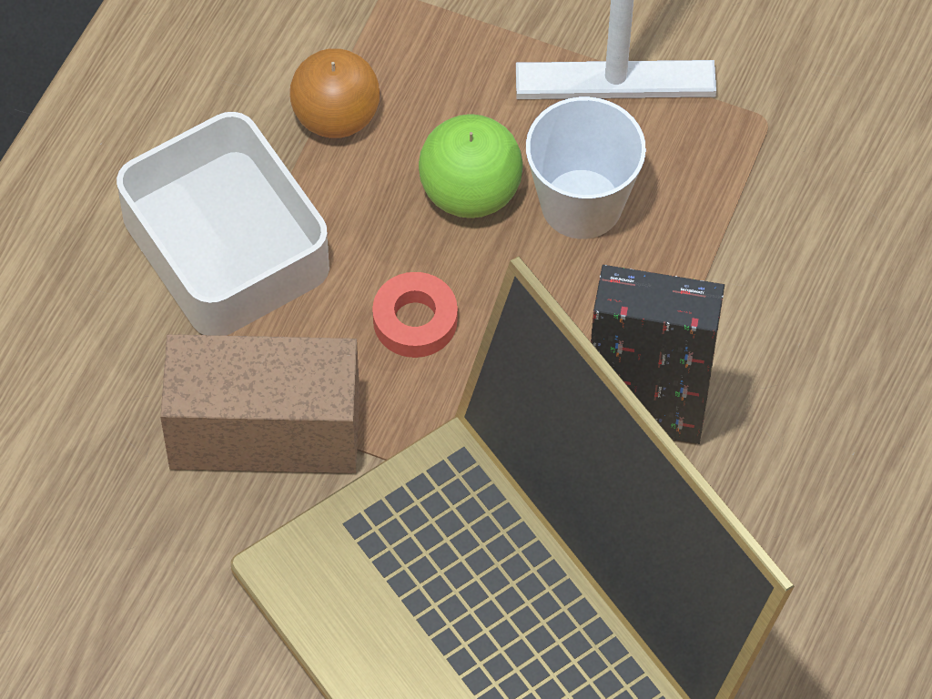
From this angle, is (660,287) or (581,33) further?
(581,33)

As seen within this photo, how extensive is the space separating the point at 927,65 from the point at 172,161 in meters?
0.616

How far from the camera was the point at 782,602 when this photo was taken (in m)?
2.125

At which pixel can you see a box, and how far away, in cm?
(660, 342), 225.9 cm

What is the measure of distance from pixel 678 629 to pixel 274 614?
298mm

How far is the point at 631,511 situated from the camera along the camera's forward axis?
2.230 meters

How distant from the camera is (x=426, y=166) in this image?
7.997ft

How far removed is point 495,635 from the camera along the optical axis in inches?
90.34

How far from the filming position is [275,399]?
7.558ft

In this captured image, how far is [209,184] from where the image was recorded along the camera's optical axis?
249.0 centimetres

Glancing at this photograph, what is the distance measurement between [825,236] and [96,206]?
57.4cm

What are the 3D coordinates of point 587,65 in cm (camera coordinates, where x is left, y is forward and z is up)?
(-9.8, 253.5, 22.9)

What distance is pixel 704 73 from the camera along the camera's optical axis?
8.306 feet

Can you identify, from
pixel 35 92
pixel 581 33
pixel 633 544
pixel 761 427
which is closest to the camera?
pixel 633 544

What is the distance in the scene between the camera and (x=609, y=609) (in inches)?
90.80

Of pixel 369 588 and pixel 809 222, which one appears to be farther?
pixel 809 222

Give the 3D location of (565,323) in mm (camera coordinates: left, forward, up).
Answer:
(-70, 2208, 18)

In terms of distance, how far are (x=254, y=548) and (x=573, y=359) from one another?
0.294 m

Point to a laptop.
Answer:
(523, 545)
